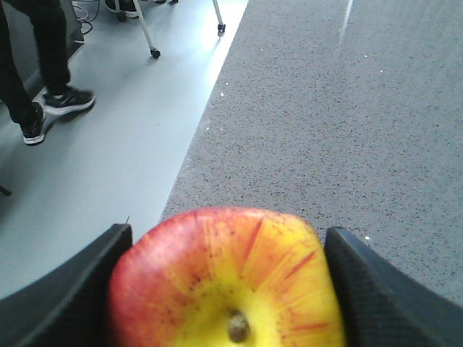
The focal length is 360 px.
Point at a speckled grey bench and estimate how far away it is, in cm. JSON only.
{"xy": [347, 109], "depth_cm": 61.0}
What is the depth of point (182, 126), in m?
1.82
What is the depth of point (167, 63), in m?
2.16
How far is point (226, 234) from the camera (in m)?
0.10
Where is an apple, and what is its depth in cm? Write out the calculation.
Position in the image: (228, 289)
Endpoints: (111, 277), (330, 277)
Size in the image = 330 - 111 = 219 px
True size ≈ 5.8 cm
Distance = focal length * true size / size in the image = 360 * 5.8 / 219 = 9.5 cm
